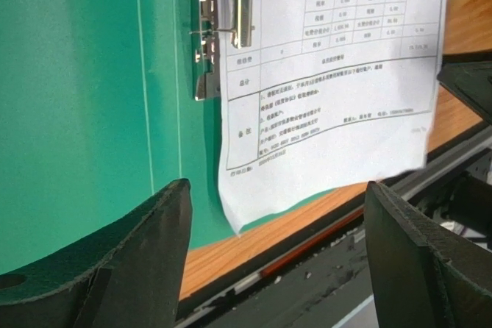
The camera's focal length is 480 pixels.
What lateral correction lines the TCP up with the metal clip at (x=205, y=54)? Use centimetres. left: 4.3
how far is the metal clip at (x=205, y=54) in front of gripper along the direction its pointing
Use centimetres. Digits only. 13.2
